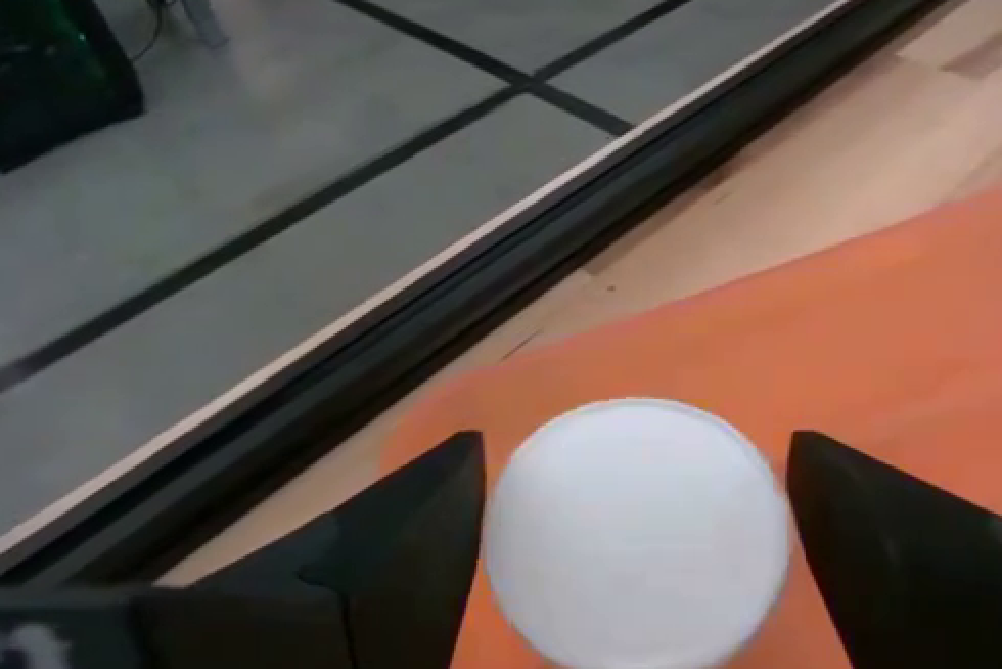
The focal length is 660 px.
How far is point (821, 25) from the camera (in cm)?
31.2
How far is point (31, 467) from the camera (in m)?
1.348
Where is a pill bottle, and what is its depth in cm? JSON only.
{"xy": [634, 537], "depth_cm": 9.3}
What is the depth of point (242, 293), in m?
1.616
